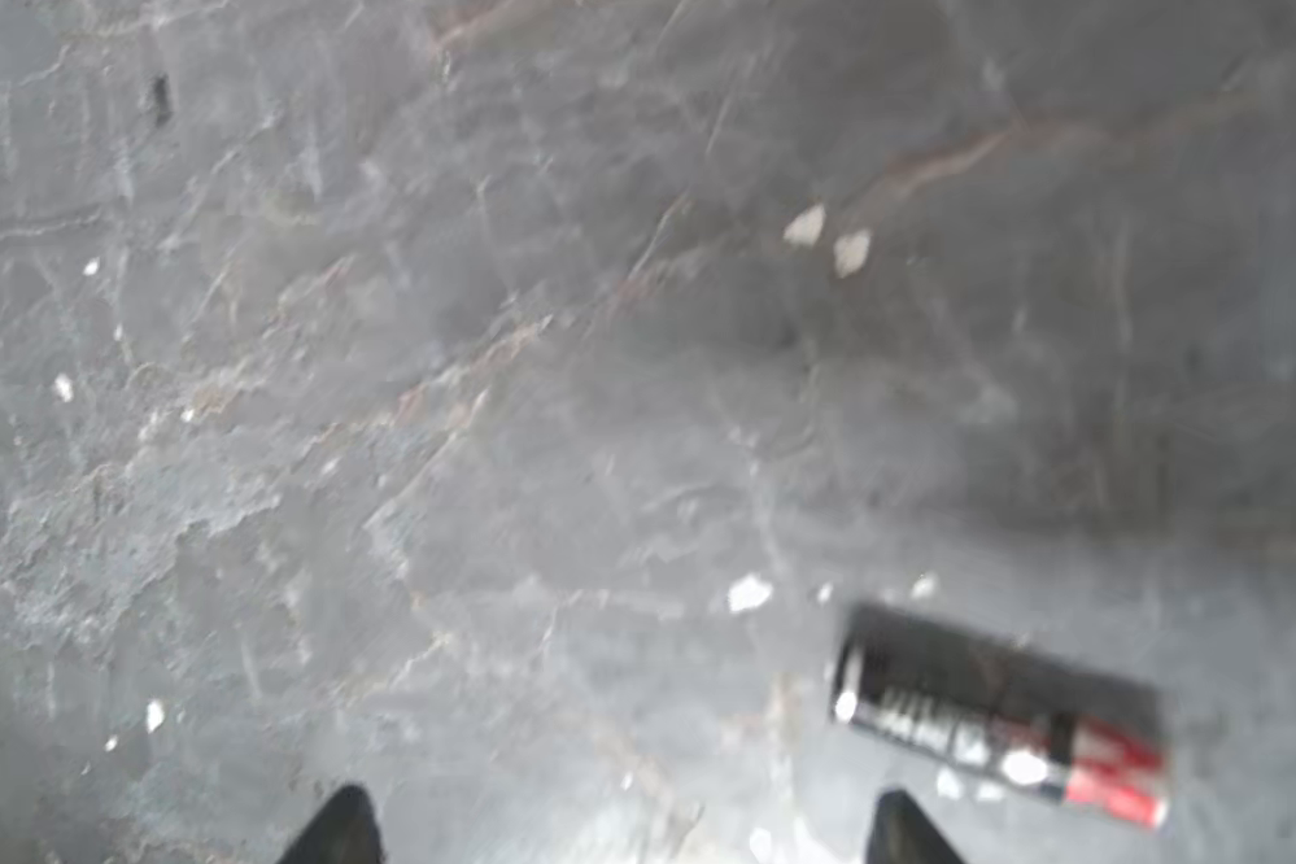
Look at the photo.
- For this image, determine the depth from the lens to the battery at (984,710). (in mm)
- Close to 125 mm.
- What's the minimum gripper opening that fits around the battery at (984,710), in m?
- I'd put it at 0.017 m.
